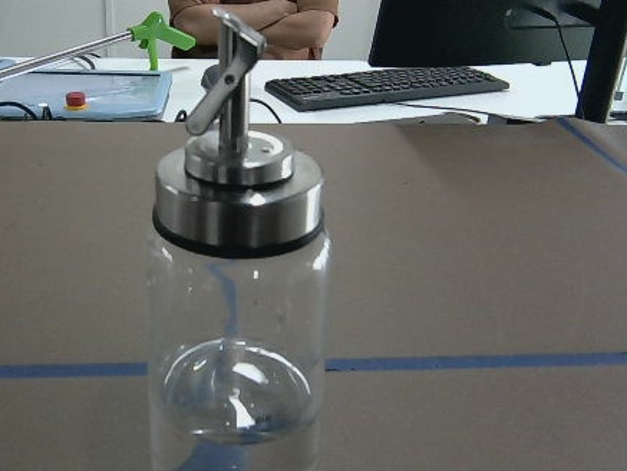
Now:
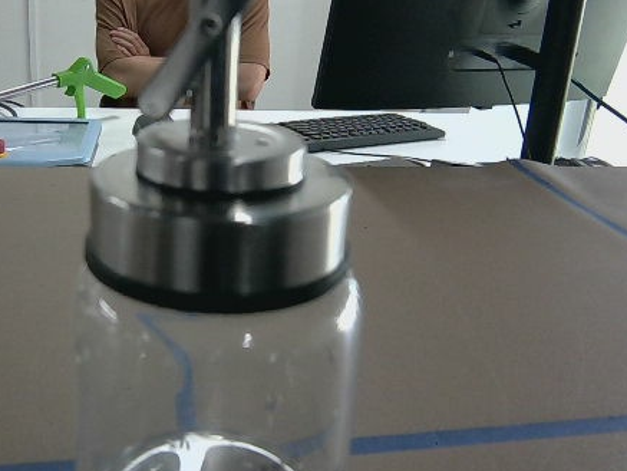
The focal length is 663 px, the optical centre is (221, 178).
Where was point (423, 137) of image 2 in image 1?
[486, 88]
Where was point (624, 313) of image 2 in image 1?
out of view
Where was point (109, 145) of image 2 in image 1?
[179, 97]
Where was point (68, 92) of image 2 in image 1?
[141, 45]
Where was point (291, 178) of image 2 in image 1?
[284, 174]
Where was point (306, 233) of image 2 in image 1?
[291, 210]
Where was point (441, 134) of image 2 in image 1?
[505, 85]
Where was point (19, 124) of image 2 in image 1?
[97, 76]
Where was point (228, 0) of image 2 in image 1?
[243, 62]
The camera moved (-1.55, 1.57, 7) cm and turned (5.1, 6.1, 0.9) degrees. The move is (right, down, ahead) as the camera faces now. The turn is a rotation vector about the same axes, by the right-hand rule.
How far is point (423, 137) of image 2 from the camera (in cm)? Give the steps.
Same point in image 1: (486, 88)
Lens distortion: small
Without the rotation = (486, 88) rotated by (-5.1, -6.1, -0.9) degrees = (404, 146)
Shift in x = 404 − 423 = -19 px
Pixels from centre = 404 − 221 = 183 px
Depth = (focal length × move right − pixels from centre × move ahead) / shift = (663 × (-1.55) − 183 × 7) / (-19) = (-1027.65 − 1281) / (-19) = -2308.65 / (-19) = 121.5 cm
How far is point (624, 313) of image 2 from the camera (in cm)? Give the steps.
Same point in image 1: out of view, so can't triangulate
Depth ≈ 43.3 cm
